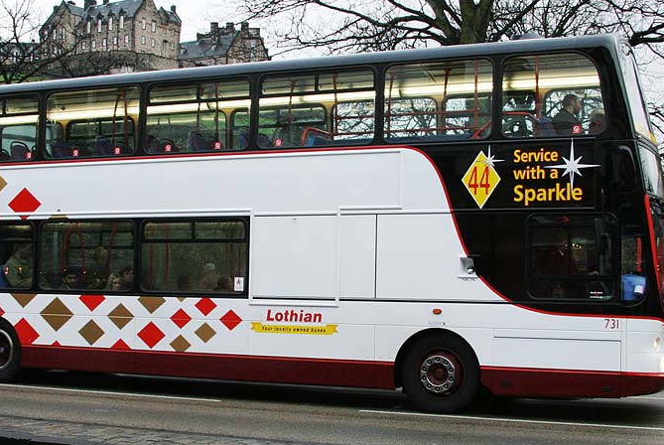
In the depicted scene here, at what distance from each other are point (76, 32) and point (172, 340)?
766 inches

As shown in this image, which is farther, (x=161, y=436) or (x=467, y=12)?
(x=467, y=12)

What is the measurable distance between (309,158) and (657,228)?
417cm

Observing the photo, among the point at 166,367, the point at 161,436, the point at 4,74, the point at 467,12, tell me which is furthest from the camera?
the point at 4,74

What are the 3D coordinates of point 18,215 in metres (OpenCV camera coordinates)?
(-4.56, -0.11, 14.38)

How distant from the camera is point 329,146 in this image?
1241 cm

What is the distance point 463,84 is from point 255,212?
121 inches

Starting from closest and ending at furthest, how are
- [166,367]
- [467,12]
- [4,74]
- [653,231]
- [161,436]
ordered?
[161,436] → [653,231] → [166,367] → [467,12] → [4,74]

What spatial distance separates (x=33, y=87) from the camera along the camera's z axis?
1438cm

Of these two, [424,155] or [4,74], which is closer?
[424,155]

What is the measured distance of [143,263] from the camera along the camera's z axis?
13516mm

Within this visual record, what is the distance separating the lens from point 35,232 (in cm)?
1423

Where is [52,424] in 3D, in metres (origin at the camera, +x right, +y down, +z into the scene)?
(-2.62, 1.89, 9.32)

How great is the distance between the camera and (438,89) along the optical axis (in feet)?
39.4

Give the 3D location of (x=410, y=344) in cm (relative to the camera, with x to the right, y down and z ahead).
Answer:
(94, 146, 1210)

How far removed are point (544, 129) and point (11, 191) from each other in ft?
25.2

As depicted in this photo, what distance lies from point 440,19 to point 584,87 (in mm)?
12568

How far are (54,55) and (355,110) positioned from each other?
20.4 m

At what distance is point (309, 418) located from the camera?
11.1 metres

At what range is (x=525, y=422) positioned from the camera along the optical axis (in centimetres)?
1109

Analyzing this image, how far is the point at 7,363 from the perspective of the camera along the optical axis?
1439 cm

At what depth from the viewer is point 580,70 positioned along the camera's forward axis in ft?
37.4

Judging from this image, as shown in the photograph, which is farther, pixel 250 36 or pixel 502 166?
pixel 250 36
